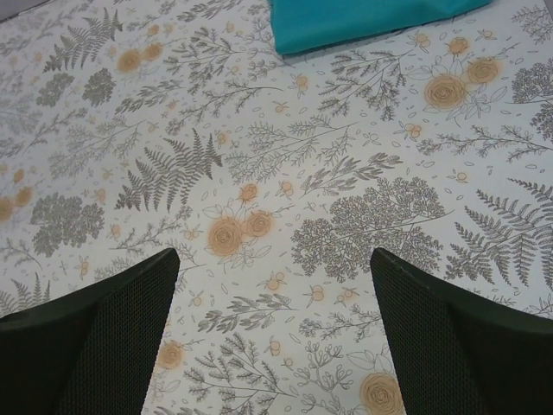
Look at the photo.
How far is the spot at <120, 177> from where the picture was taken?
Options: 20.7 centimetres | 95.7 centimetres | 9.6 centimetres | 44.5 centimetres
44.5 centimetres
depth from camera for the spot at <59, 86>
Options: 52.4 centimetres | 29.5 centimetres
52.4 centimetres
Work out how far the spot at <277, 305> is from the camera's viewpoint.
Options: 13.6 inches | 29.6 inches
13.6 inches
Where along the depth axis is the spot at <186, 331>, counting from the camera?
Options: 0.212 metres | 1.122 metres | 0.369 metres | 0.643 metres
0.369 metres
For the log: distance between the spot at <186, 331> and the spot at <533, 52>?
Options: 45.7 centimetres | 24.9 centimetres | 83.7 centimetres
45.7 centimetres
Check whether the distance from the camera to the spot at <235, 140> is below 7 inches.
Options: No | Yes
No
